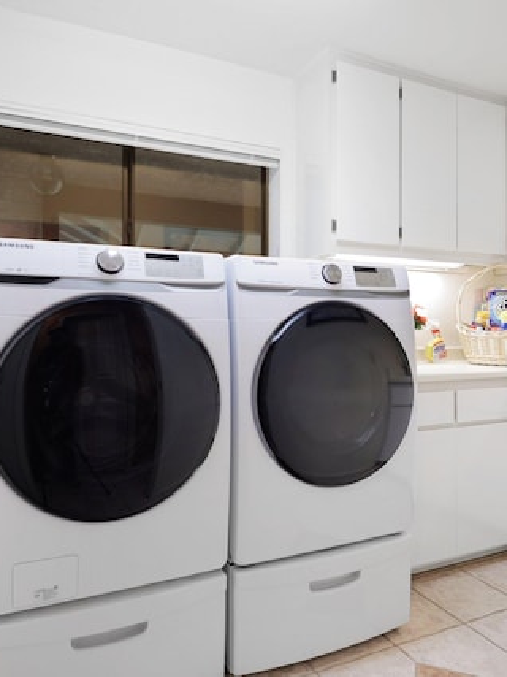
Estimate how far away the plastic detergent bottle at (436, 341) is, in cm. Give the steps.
Edge pixels: (432, 324), (436, 361)
Physical size ~ 21.3 cm
Apparent size = sqrt((436 - 432)**2 + (361 - 324)**2) = 37 px
Focal length ~ 460 px
Distance from the camera = focal length * physical size / apparent size = 460 * 21.3 / 37 = 264.8 cm
